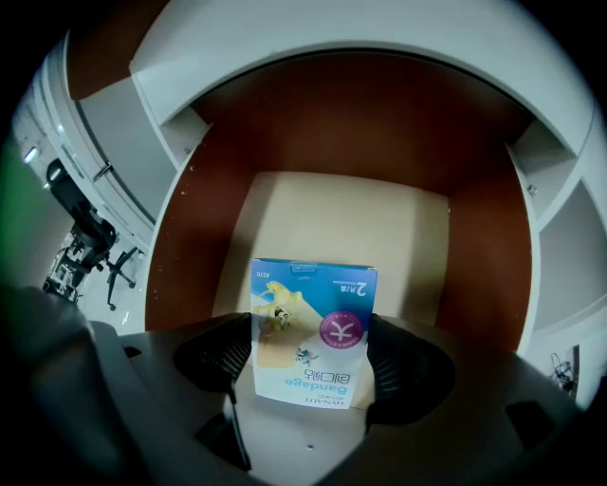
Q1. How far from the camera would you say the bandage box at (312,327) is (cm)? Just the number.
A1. 8.6

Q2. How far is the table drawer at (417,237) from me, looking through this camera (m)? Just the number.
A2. 0.157

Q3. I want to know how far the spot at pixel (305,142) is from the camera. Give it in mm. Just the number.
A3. 153

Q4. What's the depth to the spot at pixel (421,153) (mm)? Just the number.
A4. 114

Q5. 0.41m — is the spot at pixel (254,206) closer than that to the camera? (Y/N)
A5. Y

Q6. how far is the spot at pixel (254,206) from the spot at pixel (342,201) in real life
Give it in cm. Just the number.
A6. 13.4

